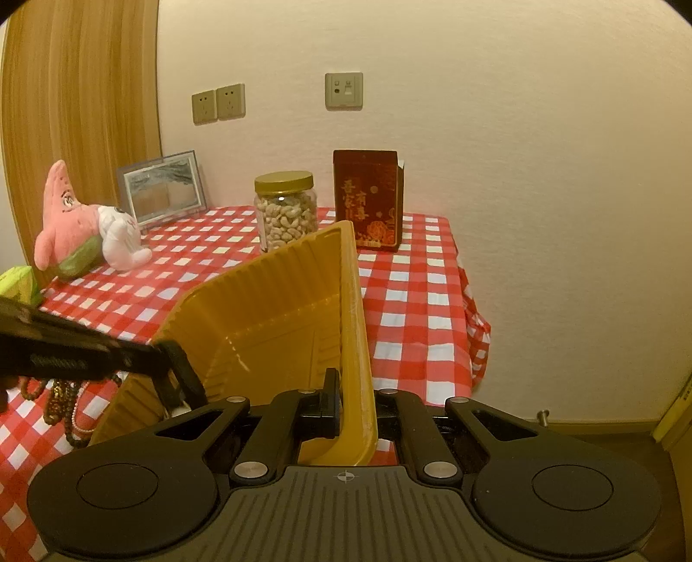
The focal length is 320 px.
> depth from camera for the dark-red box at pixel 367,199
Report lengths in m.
~0.495 m
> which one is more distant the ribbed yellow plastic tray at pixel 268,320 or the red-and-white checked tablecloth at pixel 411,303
The red-and-white checked tablecloth
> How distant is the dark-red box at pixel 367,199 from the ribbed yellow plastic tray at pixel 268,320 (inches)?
~10.4 in
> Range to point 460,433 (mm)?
~74 mm
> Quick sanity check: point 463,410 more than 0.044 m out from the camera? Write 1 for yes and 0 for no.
1
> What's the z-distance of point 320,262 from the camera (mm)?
~316 mm
